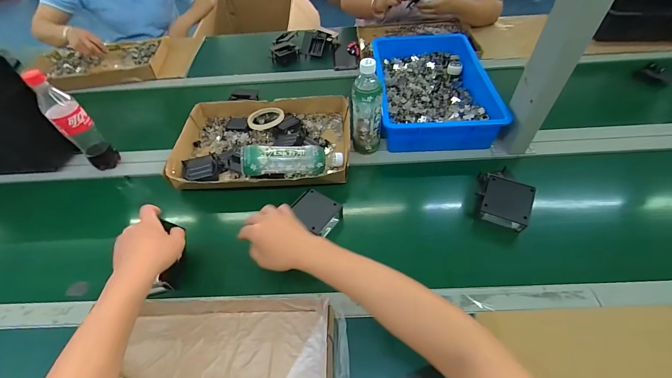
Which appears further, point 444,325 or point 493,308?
point 493,308

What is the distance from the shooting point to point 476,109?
2.499 ft

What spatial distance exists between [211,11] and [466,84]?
125.1 centimetres

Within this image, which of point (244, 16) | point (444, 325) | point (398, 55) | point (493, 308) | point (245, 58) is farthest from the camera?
point (244, 16)

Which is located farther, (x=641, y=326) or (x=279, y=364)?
(x=641, y=326)

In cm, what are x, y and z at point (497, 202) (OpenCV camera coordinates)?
(31.1, 2.6, 58.8)

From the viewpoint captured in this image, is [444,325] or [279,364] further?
[279,364]

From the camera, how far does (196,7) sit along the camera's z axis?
4.571 feet

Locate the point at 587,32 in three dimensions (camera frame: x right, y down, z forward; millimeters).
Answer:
(412, -256, 500)

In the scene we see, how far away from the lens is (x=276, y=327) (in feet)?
1.630

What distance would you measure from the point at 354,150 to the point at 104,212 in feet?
3.082

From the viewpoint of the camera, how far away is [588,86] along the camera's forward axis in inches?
41.16

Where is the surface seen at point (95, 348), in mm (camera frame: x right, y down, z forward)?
(-263, 174, 334)

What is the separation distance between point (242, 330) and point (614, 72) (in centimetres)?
128.8

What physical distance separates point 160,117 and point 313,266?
1.323 metres

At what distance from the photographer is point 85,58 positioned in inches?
44.01

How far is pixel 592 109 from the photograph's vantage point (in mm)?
1061

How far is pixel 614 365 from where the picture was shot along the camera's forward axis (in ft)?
2.140

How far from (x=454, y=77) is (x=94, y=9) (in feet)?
4.560

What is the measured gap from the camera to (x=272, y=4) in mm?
1690

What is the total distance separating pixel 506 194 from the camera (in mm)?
594

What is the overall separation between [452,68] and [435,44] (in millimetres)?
117

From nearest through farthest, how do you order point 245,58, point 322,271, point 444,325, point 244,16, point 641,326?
point 444,325, point 322,271, point 641,326, point 245,58, point 244,16
